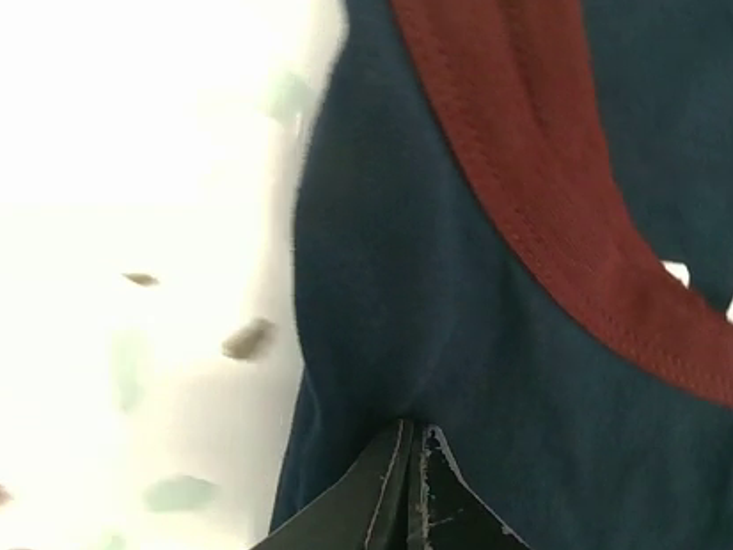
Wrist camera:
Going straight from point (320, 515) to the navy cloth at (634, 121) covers 4.2 inches.
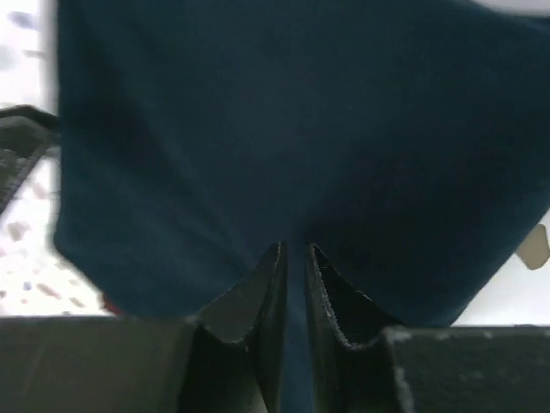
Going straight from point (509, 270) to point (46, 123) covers 7.4 inches.
